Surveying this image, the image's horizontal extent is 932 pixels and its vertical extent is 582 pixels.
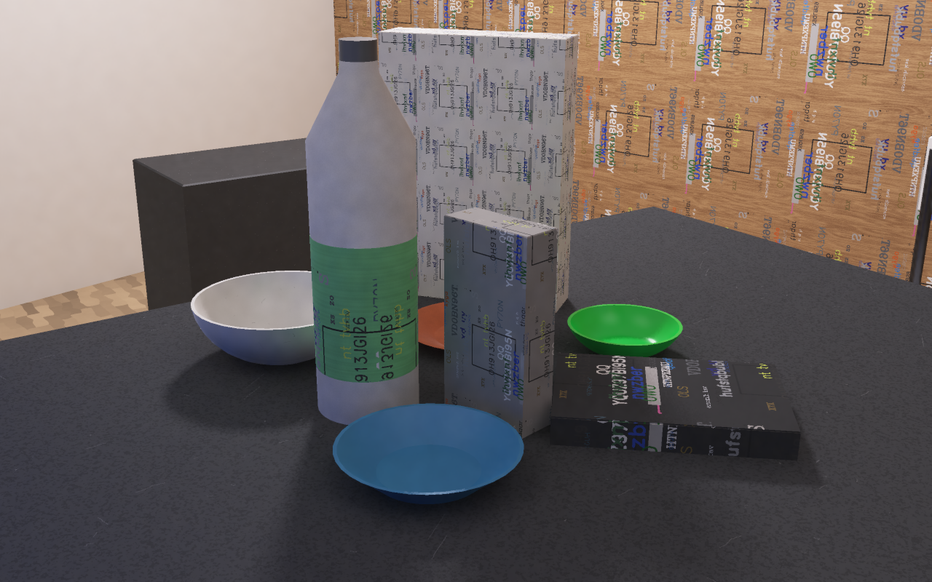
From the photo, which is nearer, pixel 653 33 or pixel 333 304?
pixel 333 304

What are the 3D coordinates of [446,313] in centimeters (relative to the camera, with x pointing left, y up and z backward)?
(1.6, -1.9, -86.6)

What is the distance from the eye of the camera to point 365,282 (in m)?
0.817

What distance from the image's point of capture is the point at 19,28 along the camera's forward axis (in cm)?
355.5

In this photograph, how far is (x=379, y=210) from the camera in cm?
80.0

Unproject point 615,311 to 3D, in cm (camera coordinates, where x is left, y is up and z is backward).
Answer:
(-15.3, -2.1, -105.7)

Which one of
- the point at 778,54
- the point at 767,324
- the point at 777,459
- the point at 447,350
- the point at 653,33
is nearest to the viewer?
the point at 777,459

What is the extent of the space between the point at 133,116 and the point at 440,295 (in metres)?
3.148

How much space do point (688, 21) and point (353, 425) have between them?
2.964 metres

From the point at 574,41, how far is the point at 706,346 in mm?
336

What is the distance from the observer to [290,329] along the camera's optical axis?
918 mm

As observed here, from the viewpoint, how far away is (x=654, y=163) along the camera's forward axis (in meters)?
3.691

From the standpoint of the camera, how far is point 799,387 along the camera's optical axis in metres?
0.935

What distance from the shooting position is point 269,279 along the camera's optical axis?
1.065 metres

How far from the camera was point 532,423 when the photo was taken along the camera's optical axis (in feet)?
2.767

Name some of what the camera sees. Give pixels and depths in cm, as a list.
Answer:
- bottle (362, 242): 80.6 cm
- bowl (260, 311): 105.6 cm

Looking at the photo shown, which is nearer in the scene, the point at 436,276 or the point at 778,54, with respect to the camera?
the point at 436,276

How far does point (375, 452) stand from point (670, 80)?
2.995 m
